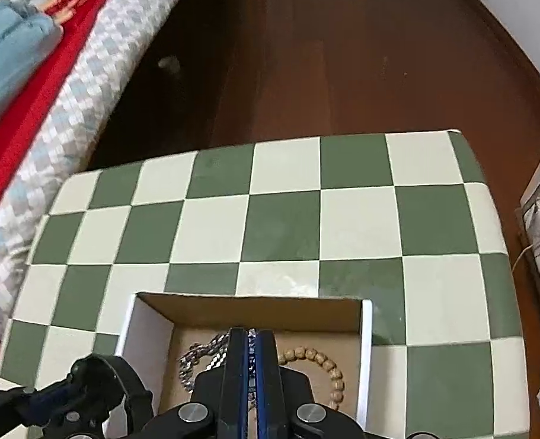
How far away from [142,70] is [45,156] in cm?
115.8

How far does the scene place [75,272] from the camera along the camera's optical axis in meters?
0.389

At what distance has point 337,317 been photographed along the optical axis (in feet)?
0.852

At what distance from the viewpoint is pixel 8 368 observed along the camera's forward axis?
13.18 inches

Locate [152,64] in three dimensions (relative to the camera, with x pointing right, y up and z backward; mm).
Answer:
(-531, 726, -1527)

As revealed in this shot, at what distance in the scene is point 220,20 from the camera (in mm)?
1643

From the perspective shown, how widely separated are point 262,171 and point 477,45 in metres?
1.284

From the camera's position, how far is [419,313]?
28.1 cm

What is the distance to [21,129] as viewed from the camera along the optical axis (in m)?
0.554

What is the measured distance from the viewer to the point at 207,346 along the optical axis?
302 mm

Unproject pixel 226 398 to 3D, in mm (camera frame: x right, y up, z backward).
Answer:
(-11, -45, -84)

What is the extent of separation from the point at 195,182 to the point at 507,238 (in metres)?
0.736

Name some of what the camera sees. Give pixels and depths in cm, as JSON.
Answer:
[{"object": "box", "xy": [363, 353], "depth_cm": 20.8}]

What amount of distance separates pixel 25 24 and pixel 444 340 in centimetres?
107.0

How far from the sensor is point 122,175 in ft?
1.505

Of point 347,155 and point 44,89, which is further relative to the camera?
point 44,89

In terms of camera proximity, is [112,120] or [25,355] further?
[112,120]

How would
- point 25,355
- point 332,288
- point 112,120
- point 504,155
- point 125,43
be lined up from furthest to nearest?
point 112,120
point 504,155
point 125,43
point 25,355
point 332,288
